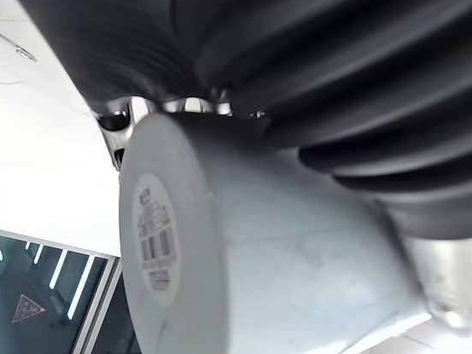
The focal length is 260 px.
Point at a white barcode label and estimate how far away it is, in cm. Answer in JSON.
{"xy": [156, 229], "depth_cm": 8.4}
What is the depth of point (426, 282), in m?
0.07
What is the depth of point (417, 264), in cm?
7.2
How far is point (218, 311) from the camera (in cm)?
6.1
